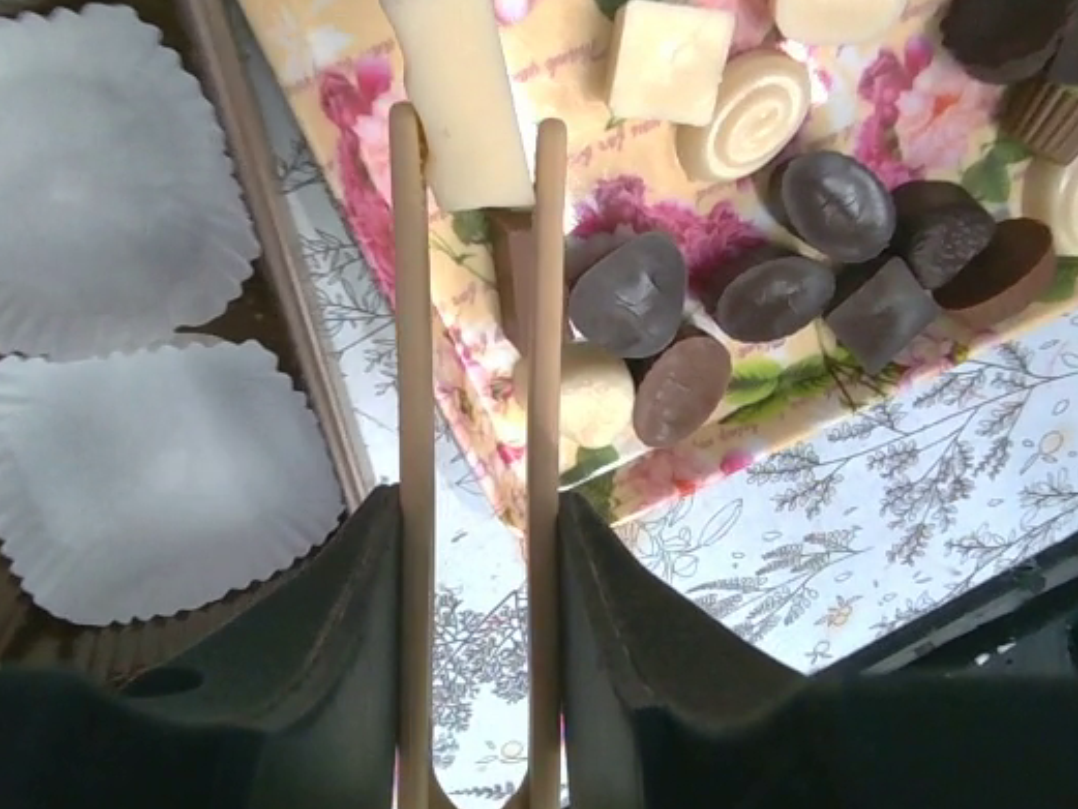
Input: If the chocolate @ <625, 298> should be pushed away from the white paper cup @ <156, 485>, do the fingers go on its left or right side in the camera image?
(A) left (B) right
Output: (A)
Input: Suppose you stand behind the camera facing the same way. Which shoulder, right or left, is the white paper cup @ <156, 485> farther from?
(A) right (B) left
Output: (A)
